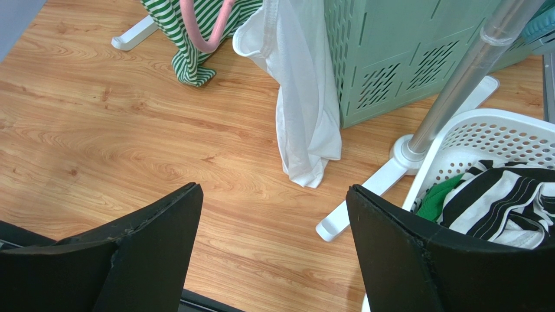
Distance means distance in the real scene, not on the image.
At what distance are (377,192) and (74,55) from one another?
705 millimetres

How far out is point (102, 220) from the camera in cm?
47.4

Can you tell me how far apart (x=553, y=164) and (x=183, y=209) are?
0.477 meters

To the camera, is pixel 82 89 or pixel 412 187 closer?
pixel 412 187

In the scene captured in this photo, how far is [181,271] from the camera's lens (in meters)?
0.119

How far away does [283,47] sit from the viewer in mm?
242

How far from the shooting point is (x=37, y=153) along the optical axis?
54.6 centimetres

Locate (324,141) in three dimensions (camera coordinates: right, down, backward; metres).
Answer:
(0.068, -0.019, -0.374)

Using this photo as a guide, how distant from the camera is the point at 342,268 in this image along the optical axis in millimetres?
395

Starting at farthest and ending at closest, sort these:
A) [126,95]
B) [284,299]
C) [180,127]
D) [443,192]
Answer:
[126,95] > [180,127] > [284,299] > [443,192]

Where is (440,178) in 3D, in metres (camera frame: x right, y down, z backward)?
(0.248, 0.035, -0.413)

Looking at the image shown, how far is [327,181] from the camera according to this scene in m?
0.444

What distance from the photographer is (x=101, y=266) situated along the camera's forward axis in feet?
0.213

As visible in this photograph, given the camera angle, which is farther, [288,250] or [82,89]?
[82,89]

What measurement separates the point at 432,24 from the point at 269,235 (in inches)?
13.50

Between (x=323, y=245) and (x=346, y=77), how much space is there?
0.786 feet

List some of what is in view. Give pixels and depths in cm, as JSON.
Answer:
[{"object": "laundry basket", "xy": [501, 136], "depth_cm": 37.4}]

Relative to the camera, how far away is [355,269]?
15.47 inches
